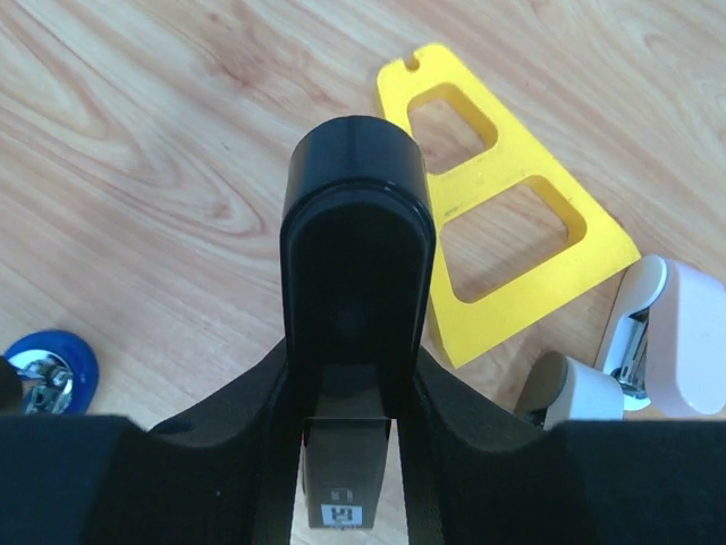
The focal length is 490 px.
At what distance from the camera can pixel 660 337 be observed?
19.0cm

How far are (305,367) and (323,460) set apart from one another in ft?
0.137

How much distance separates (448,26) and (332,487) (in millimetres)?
202

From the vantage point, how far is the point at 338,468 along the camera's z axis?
0.451 ft

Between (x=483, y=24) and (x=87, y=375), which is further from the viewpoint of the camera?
(x=483, y=24)

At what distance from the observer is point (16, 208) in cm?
20.0

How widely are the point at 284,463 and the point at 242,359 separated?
0.124 meters

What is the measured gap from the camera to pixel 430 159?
21.8 centimetres

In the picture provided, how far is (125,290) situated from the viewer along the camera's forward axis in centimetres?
20.2

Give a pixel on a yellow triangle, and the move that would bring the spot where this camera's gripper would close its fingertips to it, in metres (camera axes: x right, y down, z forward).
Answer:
(498, 216), offset (0.064, -0.045, 0.071)

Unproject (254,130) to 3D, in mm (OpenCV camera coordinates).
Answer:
(-48, -62, 213)

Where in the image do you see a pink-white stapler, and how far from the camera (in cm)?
[674, 335], 18.5 cm

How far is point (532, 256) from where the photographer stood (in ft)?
0.724

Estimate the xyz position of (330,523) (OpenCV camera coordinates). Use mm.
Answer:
(-11, 86, 166)

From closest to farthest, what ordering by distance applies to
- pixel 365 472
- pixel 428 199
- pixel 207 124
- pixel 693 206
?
pixel 428 199 < pixel 365 472 < pixel 207 124 < pixel 693 206

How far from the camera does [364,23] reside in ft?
0.732

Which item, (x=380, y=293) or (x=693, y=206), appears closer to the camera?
(x=380, y=293)

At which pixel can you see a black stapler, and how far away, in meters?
(356, 244), 0.086 meters

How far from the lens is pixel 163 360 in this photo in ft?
0.659

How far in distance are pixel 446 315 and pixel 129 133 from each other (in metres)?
0.155
